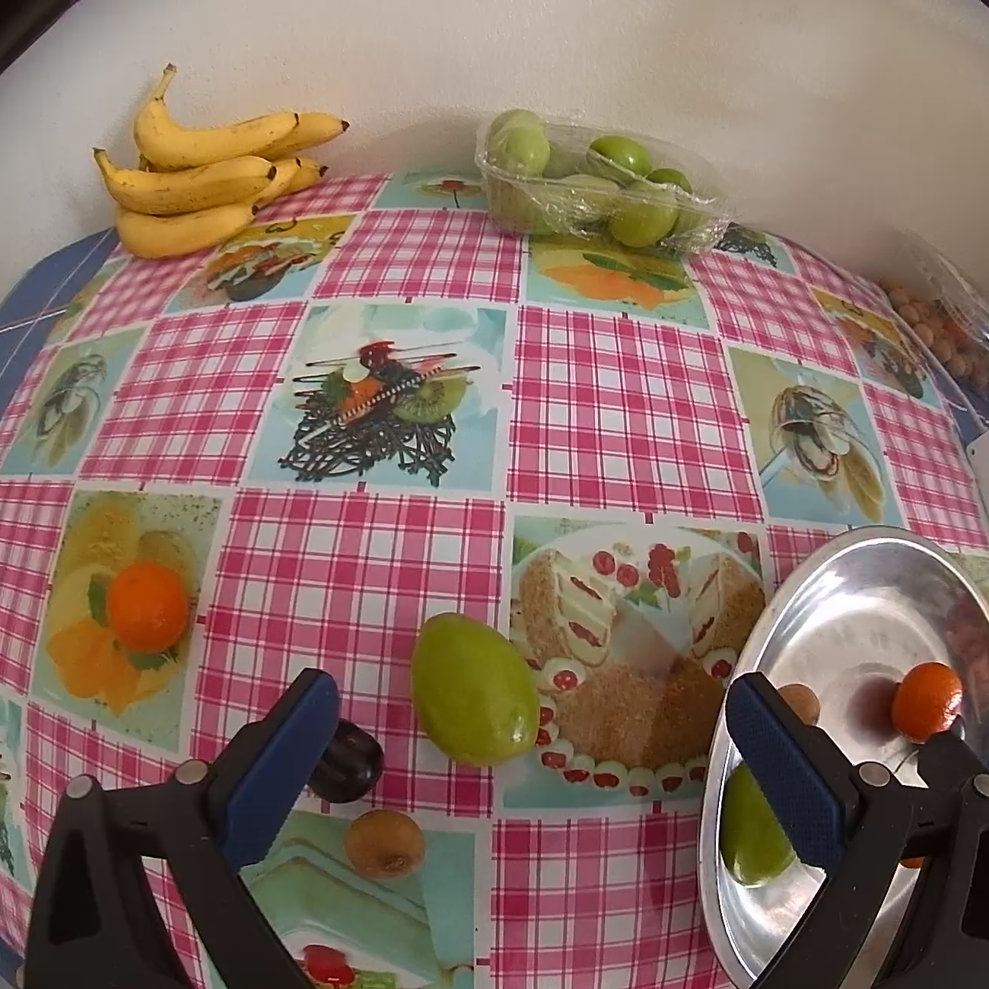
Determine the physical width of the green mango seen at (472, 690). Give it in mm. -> 38 mm
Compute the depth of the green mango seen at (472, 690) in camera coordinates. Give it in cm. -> 13 cm
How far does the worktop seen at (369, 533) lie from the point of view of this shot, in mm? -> 178 mm
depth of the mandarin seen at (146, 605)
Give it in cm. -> 13 cm
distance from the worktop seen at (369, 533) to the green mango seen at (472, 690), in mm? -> 82 mm
